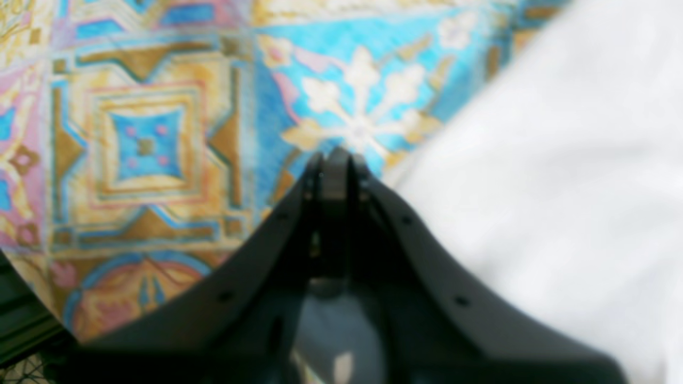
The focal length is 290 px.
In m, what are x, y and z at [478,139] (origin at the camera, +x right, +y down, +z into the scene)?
(0.052, -0.020, 0.110)

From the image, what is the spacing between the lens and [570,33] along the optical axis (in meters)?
0.10

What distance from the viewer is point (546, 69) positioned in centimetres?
10.7

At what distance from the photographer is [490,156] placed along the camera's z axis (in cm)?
11.0

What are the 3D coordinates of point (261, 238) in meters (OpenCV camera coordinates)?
(-0.020, 0.012, 0.075)

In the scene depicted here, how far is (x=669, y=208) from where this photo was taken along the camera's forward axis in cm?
10.9

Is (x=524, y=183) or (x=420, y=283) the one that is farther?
(x=524, y=183)

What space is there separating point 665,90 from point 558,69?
0.04 m

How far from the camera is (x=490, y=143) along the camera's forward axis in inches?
4.31

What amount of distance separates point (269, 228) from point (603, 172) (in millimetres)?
123

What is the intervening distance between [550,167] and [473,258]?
1.75 inches

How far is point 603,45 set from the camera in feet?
0.34

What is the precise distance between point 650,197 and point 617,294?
0.04m

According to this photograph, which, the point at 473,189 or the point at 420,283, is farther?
the point at 473,189

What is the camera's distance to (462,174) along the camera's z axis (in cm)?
11.1

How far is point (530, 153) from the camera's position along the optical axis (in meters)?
0.11

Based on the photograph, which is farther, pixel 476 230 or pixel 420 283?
pixel 476 230

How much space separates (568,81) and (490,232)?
0.203 feet

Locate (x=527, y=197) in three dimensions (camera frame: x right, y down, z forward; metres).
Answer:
(0.071, 0.002, 0.110)

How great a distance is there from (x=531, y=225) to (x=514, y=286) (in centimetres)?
2.5

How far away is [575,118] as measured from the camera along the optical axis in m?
0.11
